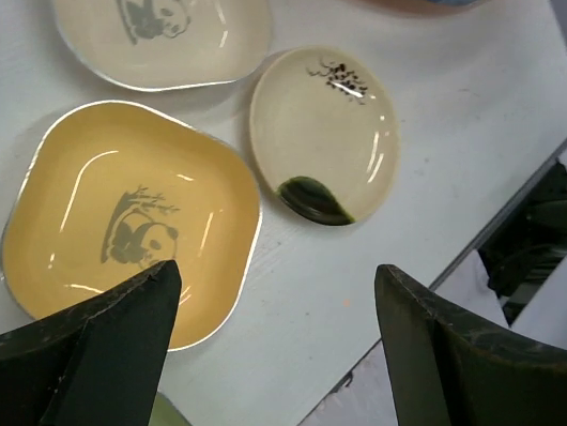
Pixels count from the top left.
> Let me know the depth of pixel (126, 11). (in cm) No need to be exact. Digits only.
30
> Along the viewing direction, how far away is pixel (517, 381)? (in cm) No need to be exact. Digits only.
5
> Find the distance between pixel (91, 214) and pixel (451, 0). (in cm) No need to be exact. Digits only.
36
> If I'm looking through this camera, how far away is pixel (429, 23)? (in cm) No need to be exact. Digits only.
44
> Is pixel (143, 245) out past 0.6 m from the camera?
no
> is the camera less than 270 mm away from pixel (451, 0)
no
